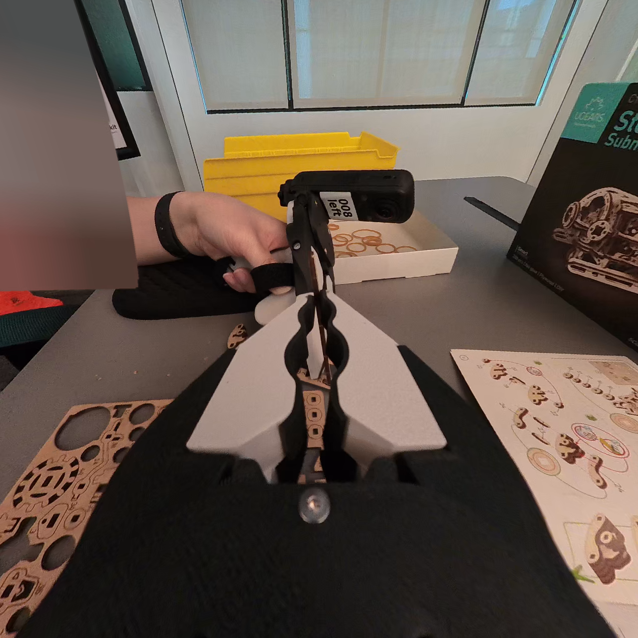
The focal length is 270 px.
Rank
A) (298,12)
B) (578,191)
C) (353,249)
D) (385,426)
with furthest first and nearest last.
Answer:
1. (298,12)
2. (353,249)
3. (578,191)
4. (385,426)

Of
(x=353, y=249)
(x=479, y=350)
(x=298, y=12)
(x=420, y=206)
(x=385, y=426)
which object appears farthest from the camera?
(x=298, y=12)

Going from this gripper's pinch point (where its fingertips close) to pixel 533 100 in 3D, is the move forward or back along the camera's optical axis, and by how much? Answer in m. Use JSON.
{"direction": "forward", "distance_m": 2.301}

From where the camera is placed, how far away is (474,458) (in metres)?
0.062

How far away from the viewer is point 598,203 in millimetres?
237

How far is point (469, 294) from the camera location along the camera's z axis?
292 mm

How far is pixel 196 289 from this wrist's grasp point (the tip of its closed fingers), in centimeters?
17.8

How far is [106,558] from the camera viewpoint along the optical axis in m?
0.047

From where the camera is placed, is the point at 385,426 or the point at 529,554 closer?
the point at 529,554

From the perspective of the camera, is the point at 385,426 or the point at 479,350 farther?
the point at 479,350

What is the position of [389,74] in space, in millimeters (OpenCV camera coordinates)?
(590, -2050, 2245)

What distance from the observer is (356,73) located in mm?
2219

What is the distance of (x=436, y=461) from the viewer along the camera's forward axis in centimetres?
6.1

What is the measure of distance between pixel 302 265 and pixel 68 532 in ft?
0.657

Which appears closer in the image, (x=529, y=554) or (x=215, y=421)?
(x=529, y=554)

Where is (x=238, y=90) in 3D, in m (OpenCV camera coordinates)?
(-0.663, -1.871, 2.192)

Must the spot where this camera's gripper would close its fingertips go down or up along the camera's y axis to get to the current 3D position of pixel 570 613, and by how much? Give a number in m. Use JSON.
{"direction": "down", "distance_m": 0.058}

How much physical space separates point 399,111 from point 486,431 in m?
3.030

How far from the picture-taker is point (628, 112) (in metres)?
0.210

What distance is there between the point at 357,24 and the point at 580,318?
2.872 meters

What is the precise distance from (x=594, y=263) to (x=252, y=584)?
34.7cm

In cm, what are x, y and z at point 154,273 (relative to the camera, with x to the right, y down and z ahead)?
(-18.9, -5.3, 30.8)

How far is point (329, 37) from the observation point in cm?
206.7

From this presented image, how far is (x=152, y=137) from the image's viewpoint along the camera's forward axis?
7.046ft

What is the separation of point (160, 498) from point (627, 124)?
36.9cm

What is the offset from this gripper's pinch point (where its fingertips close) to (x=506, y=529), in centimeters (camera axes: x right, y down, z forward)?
(3.7, 5.3, -10.3)

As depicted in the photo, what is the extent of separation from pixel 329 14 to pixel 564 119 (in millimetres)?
2242
